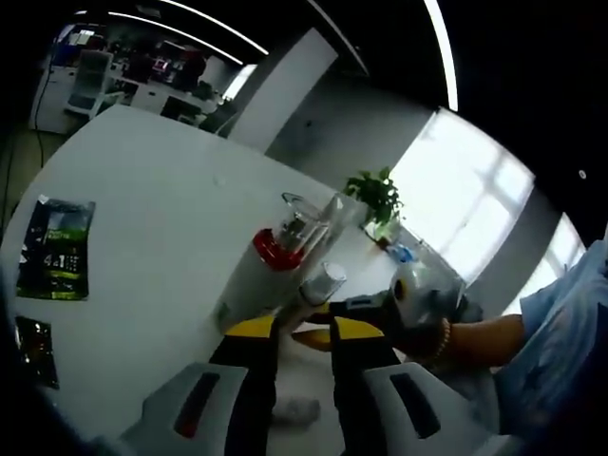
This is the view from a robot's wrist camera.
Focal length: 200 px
By how much does the camera's distance to point column 393, row 152 exceed its distance to point column 332, row 195 in feet? Digits only.
3.2
Length of the straight line joining point column 409, row 209 and point column 393, row 152 in feet? Digits only.
2.7
the camera and point column 409, row 209 less than 3.2 ft apart?
No
please estimate depth for point column 455, row 108
In feet, please. Digits only.
5.7
Point column 385, row 246 is how far from the camera in feet? Digits only.
3.4
How far back from the lens is point column 351, row 78 in feet? Digits only.
9.4
How far apart are point column 455, row 108 and point column 179, row 181 in real space, point to point in feet? Digits only.
9.7
What's the range from the camera to point column 179, row 181 in feet? Digits only.
1.2
